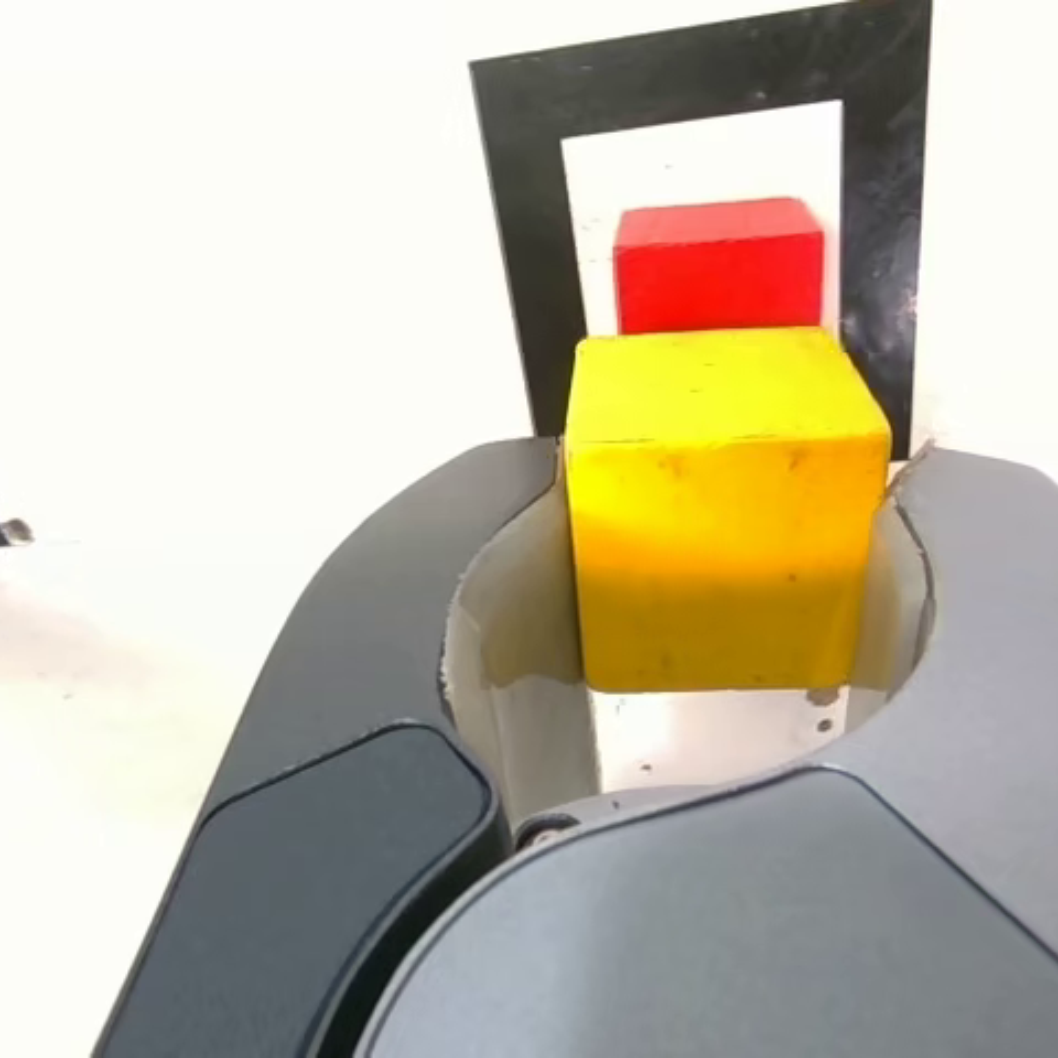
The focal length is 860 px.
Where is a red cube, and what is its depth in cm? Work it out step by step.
Position in the image: (715, 265)
Edges: (616, 270), (821, 260)
Span in the image = sqrt((821 - 616)^2 + (270 - 260)^2) = 205 px
Actual span ≈ 3.9 cm
Distance from the camera = focal length * actual span / span in the image = 860 * 3.9 / 205 = 16.4 cm
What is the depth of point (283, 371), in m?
0.228
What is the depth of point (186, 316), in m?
0.222
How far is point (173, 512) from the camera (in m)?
0.253
